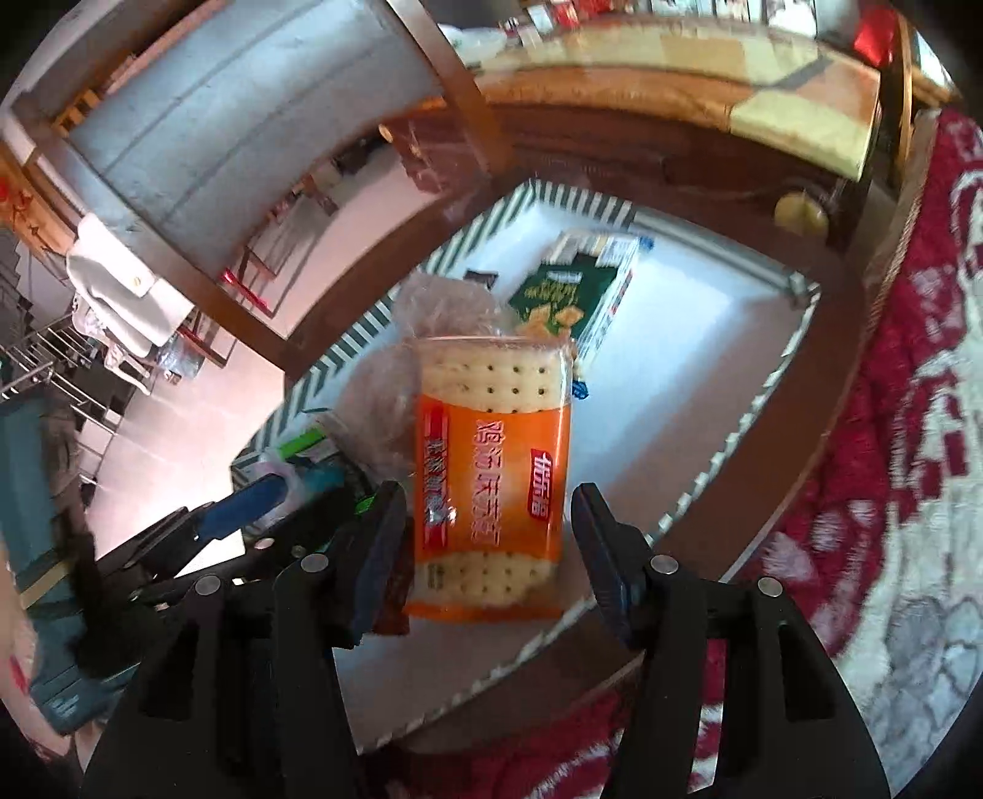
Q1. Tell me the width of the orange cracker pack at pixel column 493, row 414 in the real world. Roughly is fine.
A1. roughly 5 cm

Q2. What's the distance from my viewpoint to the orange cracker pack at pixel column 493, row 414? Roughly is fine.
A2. roughly 13 cm

